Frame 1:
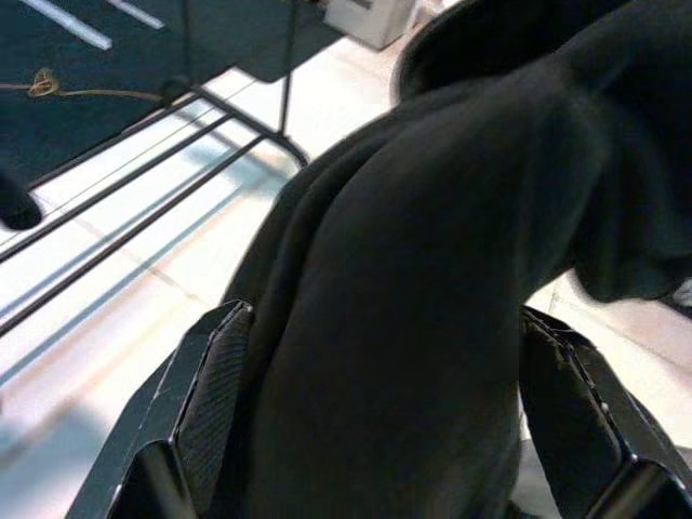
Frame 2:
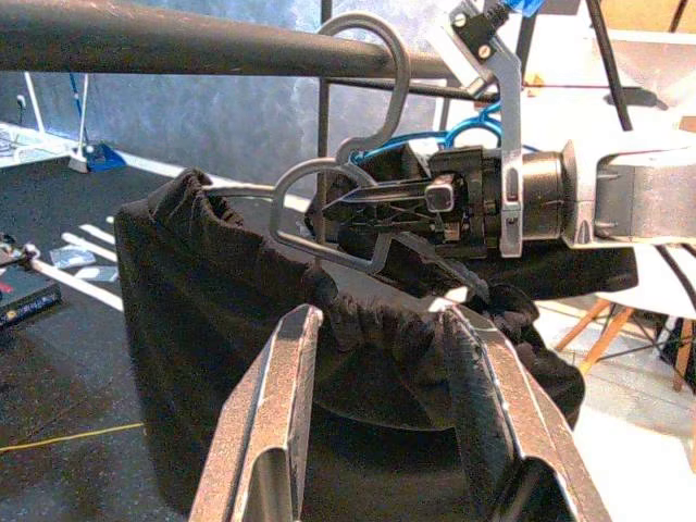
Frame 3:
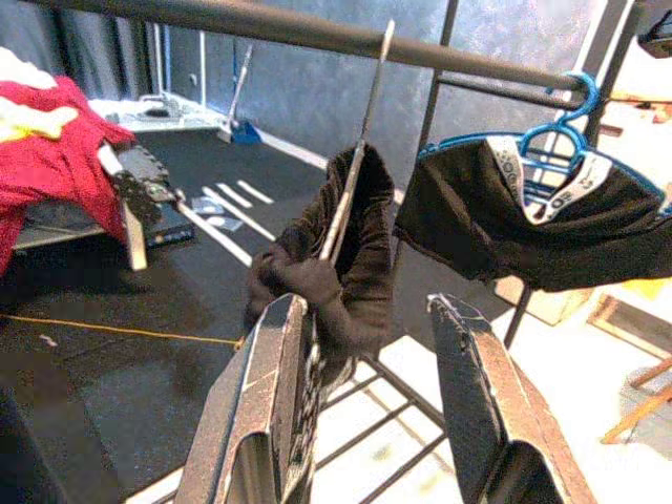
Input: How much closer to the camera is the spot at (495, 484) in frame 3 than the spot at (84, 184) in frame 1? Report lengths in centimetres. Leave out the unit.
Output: 91.9
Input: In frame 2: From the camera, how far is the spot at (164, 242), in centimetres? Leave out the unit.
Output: 28.7
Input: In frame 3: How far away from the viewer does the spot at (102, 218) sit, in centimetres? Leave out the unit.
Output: 115.5
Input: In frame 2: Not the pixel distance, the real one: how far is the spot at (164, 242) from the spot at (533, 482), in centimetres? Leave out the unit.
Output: 27.1
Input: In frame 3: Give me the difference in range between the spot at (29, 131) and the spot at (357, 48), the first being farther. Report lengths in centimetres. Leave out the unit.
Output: 90.1
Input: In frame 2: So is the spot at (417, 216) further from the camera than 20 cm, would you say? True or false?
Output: true
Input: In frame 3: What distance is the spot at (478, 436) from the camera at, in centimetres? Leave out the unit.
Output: 7.4
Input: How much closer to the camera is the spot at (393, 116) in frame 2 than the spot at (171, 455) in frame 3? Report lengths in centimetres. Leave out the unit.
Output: 70.1
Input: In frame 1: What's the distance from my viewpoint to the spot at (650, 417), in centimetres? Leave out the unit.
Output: 7.1
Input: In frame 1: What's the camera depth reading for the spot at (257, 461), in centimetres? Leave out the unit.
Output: 9.3
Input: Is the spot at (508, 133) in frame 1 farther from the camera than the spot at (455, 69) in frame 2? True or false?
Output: false
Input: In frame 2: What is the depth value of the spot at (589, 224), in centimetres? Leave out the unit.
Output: 22.0
